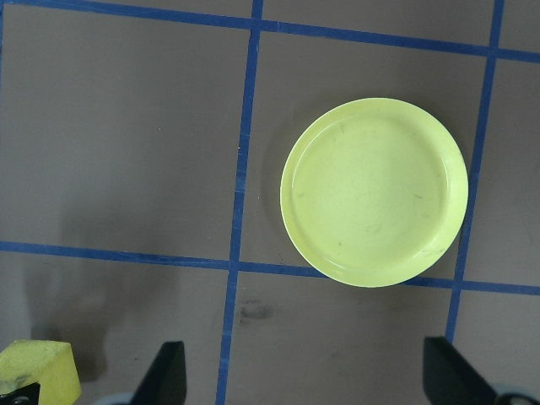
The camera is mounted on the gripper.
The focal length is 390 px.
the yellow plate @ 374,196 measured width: 18.5 cm
